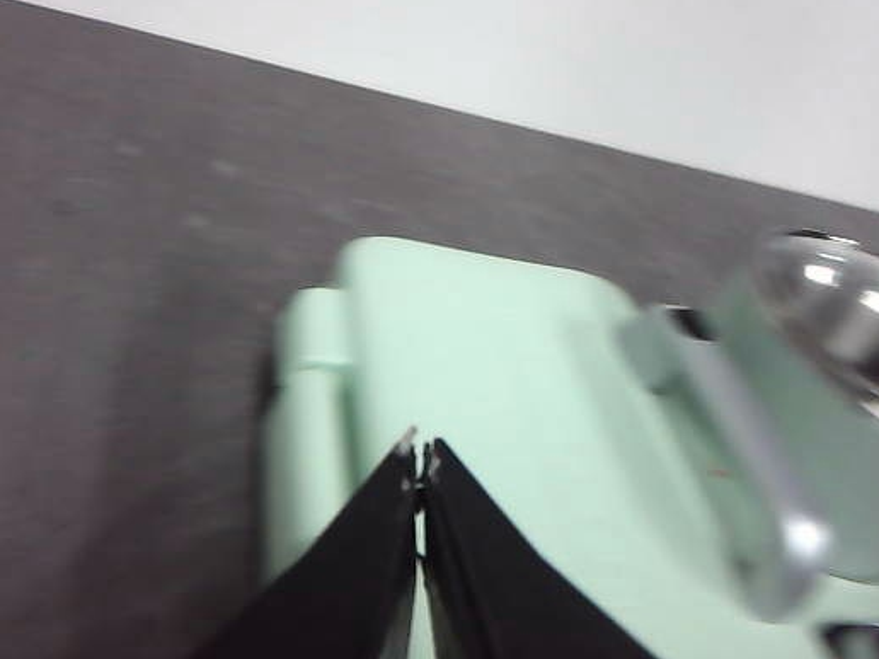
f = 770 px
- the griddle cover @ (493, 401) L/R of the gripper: Right.
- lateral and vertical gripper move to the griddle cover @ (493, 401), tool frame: 2.9 centimeters right / 8.6 centimeters down.
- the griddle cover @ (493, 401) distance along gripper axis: 17.4 centimeters.
